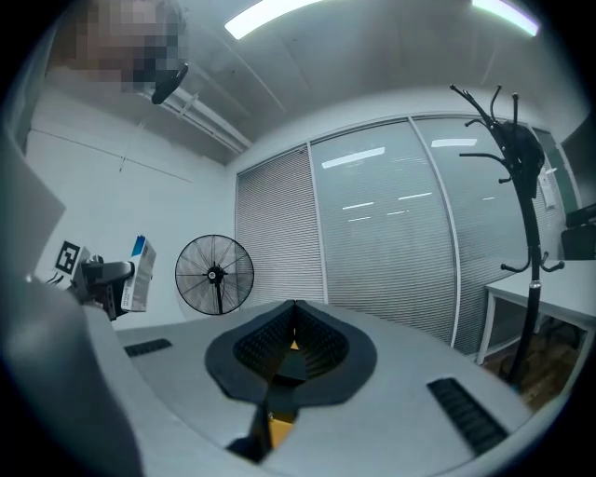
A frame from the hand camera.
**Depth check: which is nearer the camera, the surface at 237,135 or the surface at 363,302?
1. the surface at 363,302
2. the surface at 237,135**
1

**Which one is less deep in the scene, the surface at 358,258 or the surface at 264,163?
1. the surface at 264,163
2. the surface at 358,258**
2

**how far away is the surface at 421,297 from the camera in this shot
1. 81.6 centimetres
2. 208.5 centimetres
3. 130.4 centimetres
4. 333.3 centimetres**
1

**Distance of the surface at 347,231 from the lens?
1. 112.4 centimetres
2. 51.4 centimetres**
1

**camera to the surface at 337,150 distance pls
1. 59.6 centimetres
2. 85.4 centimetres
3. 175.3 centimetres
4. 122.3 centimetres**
4

